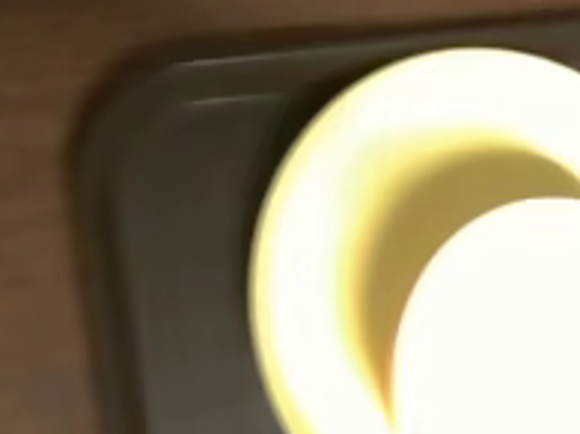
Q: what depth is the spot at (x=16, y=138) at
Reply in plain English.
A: In this image, the depth of the spot at (x=16, y=138) is roughly 34 centimeters.
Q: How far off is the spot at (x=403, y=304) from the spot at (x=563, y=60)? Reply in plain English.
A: Measured in 3D, the distance from the spot at (x=563, y=60) to the spot at (x=403, y=304) is 13 centimeters.
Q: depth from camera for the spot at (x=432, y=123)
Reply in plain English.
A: The spot at (x=432, y=123) sits 36 centimeters from the camera.
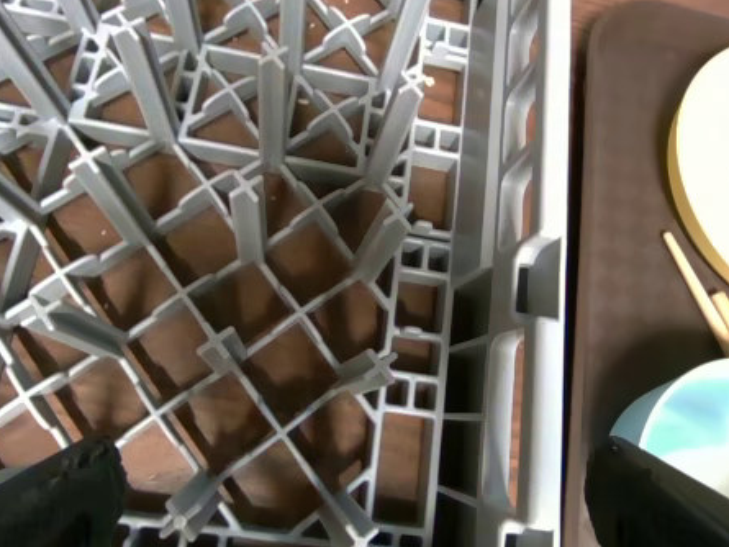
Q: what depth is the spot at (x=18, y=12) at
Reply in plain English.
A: In this image, the depth of the spot at (x=18, y=12) is roughly 26 centimeters.
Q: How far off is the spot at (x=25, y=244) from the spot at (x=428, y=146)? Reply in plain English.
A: Measured in 3D, the distance from the spot at (x=428, y=146) to the spot at (x=25, y=244) is 20 centimeters.
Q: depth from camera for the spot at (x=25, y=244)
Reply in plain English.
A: The spot at (x=25, y=244) sits 24 centimeters from the camera.
